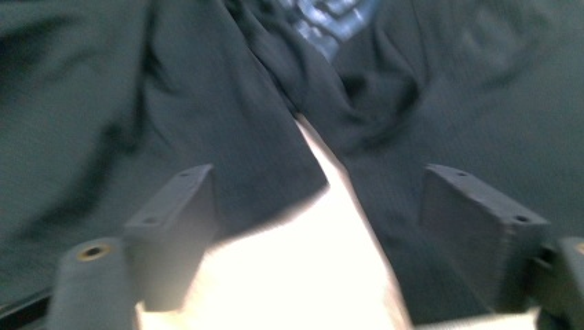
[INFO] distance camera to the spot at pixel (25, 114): 14.5 cm
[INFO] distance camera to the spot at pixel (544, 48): 17.3 cm
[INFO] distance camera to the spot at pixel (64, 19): 16.3 cm
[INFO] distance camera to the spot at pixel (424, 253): 11.7 cm
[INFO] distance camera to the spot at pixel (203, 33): 16.2 cm
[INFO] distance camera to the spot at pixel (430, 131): 14.6 cm
